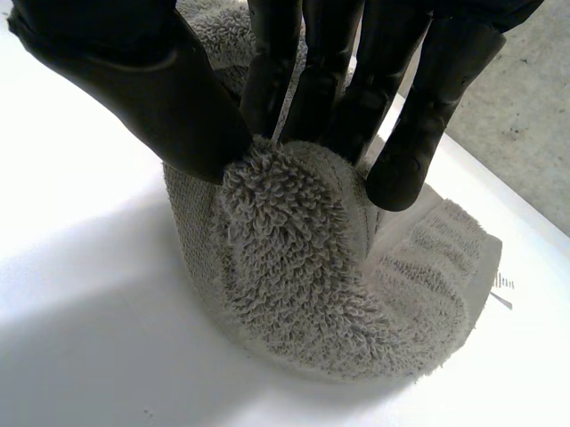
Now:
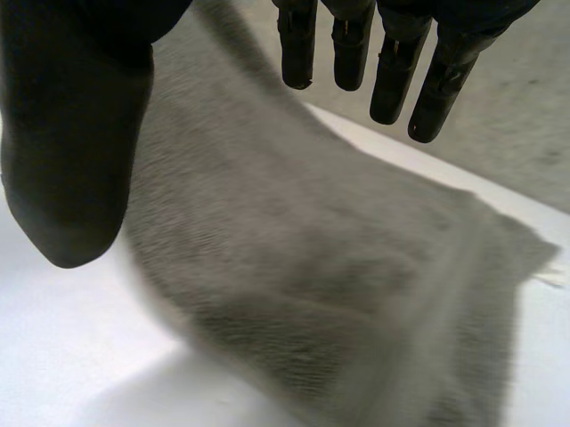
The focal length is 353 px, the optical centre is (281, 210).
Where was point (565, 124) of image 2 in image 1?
[535, 106]
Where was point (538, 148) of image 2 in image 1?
[506, 123]
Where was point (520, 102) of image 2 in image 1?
[506, 77]
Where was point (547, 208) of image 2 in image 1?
[495, 177]
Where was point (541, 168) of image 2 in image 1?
[503, 142]
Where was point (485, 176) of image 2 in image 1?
[455, 138]
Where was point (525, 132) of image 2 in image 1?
[501, 105]
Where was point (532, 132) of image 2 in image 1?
[506, 108]
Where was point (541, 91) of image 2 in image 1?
[527, 71]
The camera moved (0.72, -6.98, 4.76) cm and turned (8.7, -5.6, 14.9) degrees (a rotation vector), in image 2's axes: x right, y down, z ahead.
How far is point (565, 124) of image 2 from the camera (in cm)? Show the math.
In image 1: (535, 106)
Lens distortion: small
With the camera's turn undone = (535, 106) rotated by (-8.7, 5.6, -14.9) degrees = (547, 89)
Parallax in y = 89 - 124 = -35 px
Pixels from centre = 89 - 210 = -121 px
Depth = (focal length × move down - pixels from centre × move ahead) / parallax = (353 × (-6.98) - (-121) × 4.76) / (-35) = (-2463.94 - (-575.96)) / (-35) = -1887.98 / (-35) = 53.9 cm
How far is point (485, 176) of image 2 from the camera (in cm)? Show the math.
In image 1: (455, 138)
Lens distortion: small
With the camera's turn undone = (455, 138) rotated by (-8.7, 5.6, -14.9) degrees = (475, 142)
Parallax in y = 142 - 176 = -34 px
Pixels from centre = 142 - 210 = -68 px
Depth = (focal length × move down - pixels from centre × move ahead) / parallax = (353 × (-6.98) - (-68) × 4.76) / (-34) = (-2463.94 - (-323.68)) / (-34) = -2140.26 / (-34) = 62.9 cm
